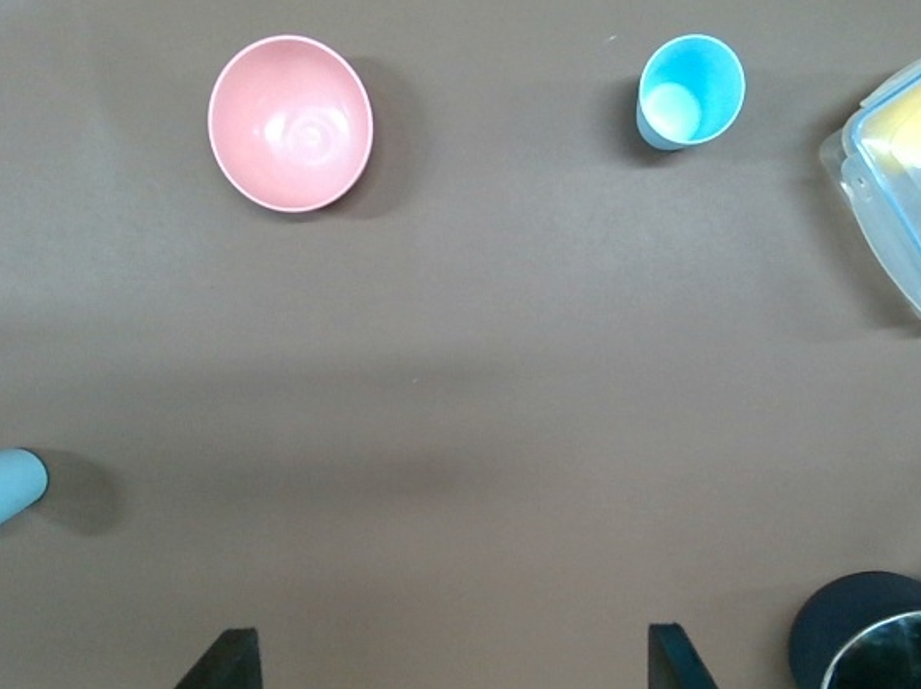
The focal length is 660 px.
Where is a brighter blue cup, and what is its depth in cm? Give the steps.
Pixel: (692, 92)
Edge pixels: (691, 36), (691, 145)
Apparent size = 145 - 36 = 109 px
True size ≈ 8.7 cm
Depth = focal length * true size / apparent size = 660 * 8.7 / 109 = 52.7 cm
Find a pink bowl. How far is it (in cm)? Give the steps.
Pixel: (290, 111)
Edge pixels: (290, 36), (290, 211)
Apparent size = 211 - 36 = 175 px
True size ≈ 13.7 cm
Depth = focal length * true size / apparent size = 660 * 13.7 / 175 = 51.7 cm
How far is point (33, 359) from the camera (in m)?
0.621
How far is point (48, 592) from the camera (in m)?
0.667
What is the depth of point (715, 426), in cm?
60.2
